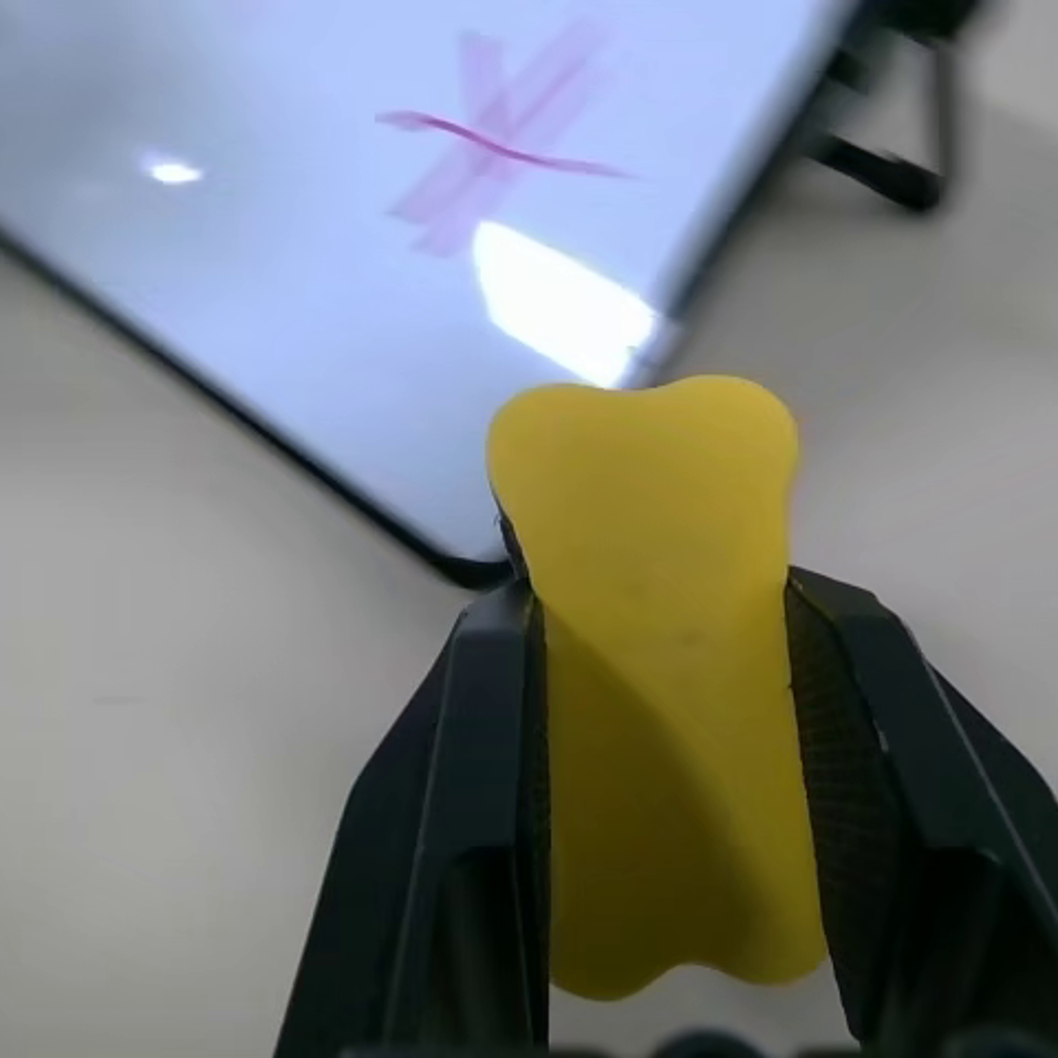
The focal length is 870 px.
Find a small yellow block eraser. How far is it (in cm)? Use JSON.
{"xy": [655, 728], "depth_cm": 8.9}
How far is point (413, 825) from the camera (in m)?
0.063
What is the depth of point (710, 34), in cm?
15.0
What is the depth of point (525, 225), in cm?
15.6
